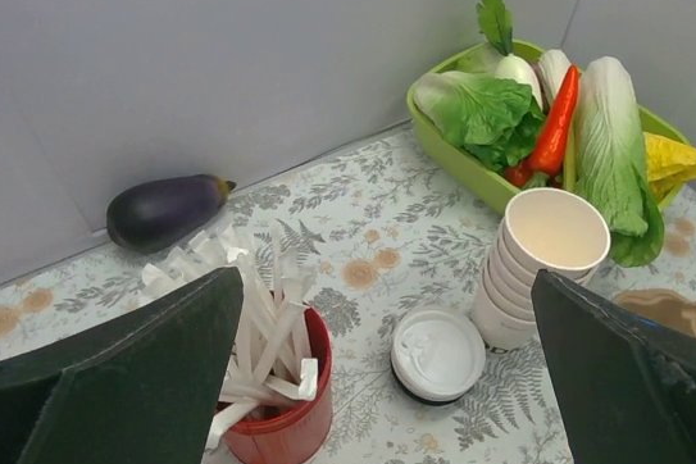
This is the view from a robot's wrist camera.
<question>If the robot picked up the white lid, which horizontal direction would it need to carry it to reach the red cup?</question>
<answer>Left.</answer>
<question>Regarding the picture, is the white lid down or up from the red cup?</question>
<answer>Up.</answer>
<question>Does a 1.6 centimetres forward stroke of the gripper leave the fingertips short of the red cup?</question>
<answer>Yes.</answer>
